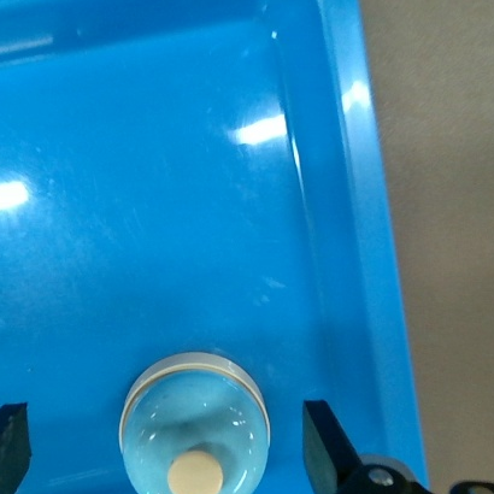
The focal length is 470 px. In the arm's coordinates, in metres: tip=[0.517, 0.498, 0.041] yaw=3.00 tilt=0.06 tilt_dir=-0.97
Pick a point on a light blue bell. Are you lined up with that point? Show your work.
Light blue bell: at (195, 434)
Where the gripper would land: (169, 386)
Gap right in the picture ≈ 0.010 m
Gap up in the picture ≈ -0.015 m
Picture right, in the arm's axes = (cos(yaw), sin(yaw)) = (cos(3.00), sin(3.00)) = (-0.990, 0.141)
Picture up, in the arm's axes = (-sin(yaw), cos(yaw)) = (-0.141, -0.990)
Move = gap right × picture right + gap up × picture up = 0.010 × (-0.990, 0.141) + (-0.015) × (-0.141, -0.990) = (-0.008, 0.016) m
Goal = tip + move = (0.517, 0.498) + (-0.008, 0.016) = (0.509, 0.514) m
Distance to move = √((-0.008)² + 0.016²) = 0.018 m
Lined up (within 0.02 m)? 0.018 < 0.02, so yes
